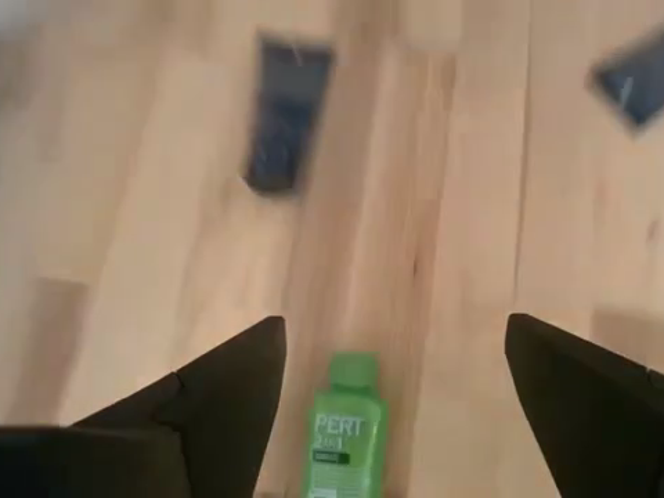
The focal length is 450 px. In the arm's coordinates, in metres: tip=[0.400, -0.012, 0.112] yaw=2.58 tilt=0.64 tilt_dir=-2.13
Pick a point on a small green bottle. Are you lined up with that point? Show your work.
Small green bottle: pixel (347, 432)
Where the gripper would land if lowered vertically: (381, 362)
Error right in the picture ≈ -0.017 m
Error up in the picture ≈ -0.032 m
Picture right, in the arm's axes = (cos(yaw), sin(yaw)) = (cos(2.58), sin(2.58)) = (-0.846, 0.533)
Picture up, in the arm's axes = (-sin(yaw), cos(yaw)) = (-0.533, -0.846)
Move = error right × picture right + error up × picture up = -0.017 × (-0.846, 0.533) + (-0.032) × (-0.533, -0.846) = (0.031, 0.018) m
New position = tip + move = (0.400, -0.012) + (0.031, 0.018) = (0.431, 0.006) m
Length of the move = √(0.031² + 0.018²) = 0.036 m
Lined up (within 0.02 m)? 0.036 ≥ 0.02, so no
